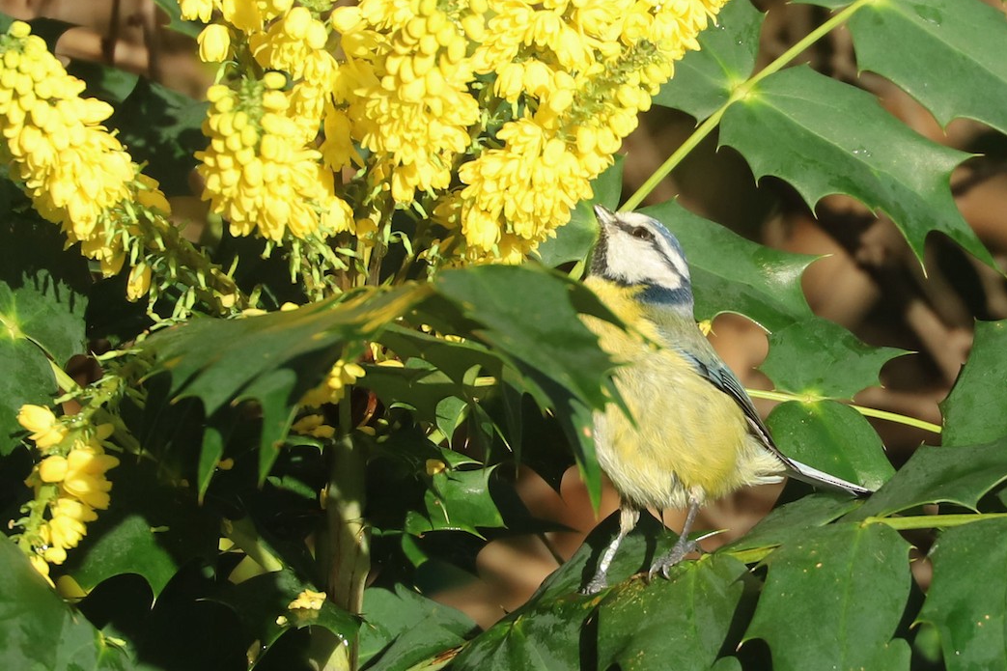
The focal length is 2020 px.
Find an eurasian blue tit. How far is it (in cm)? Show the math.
Position in the image: (670, 393)
Edges: (621, 212), (694, 545)
Apparent size = √((694 - 621)² + (545 - 212)²) = 341 px
Actual size ≈ 10.8 cm
Distance from the camera = focal length · actual size / apparent size = 2020 · 10.8 / 341 = 64.0 cm
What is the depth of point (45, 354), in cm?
54.8
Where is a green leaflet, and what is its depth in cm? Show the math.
Position in the image: (848, 153)
Edges: (743, 97), (990, 258)
Apparent size = √((990 - 743)² + (258 - 97)²) = 295 px
Actual size ≈ 9.0 cm
Distance from the camera = focal length · actual size / apparent size = 2020 · 9.0 / 295 = 61.6 cm
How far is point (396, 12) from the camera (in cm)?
47.5
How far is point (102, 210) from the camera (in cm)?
49.3
